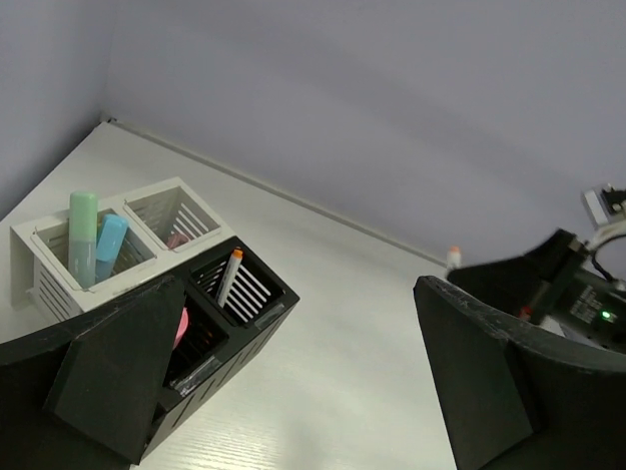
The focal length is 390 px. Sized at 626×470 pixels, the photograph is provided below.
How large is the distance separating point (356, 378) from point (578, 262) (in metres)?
0.332

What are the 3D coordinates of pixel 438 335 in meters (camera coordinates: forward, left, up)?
(0.124, -0.040, -0.032)

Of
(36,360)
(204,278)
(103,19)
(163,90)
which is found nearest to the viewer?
(36,360)

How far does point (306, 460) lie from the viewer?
445 mm

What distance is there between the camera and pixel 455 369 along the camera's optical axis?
110mm

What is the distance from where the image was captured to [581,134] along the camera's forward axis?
0.725 m

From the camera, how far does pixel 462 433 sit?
10.5 cm

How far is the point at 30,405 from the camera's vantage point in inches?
2.79

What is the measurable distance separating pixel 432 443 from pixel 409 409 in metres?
0.052

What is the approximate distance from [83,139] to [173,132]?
16.5 centimetres

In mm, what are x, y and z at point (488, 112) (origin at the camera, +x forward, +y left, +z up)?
(707, -317, 221)

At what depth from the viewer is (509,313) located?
0.373 metres

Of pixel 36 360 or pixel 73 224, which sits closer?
pixel 36 360

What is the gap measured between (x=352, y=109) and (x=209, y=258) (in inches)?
16.93

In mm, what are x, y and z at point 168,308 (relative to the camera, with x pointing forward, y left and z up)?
(136, 50, -26)

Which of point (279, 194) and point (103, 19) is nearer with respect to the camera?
point (103, 19)

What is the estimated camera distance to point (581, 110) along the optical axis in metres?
0.697

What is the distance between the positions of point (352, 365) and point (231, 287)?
0.727 feet

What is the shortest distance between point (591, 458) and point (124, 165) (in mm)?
693

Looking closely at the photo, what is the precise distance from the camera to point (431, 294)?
0.433 ft

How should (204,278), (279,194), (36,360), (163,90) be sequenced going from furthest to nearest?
(279,194) > (163,90) > (204,278) > (36,360)

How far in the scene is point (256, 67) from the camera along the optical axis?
26.53 inches

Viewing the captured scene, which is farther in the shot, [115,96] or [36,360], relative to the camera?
[115,96]
